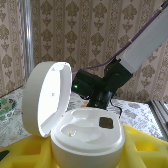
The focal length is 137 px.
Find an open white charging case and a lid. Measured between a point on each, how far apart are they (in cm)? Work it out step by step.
Open white charging case: pixel (88, 134), depth ≈ 6.9 cm
Lid: pixel (47, 98), depth ≈ 8.2 cm
Offset in the image plane ≈ 3.0 cm
Depth offset = 8.2 - 6.9 = 1.3 cm
Total distance = √(offset in the image plane² + depth offset²) = √(3.0² + 1.3²) = 3.3 cm
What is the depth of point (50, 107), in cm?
8.9
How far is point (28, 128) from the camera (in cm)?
6.2
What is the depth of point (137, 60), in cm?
35.3
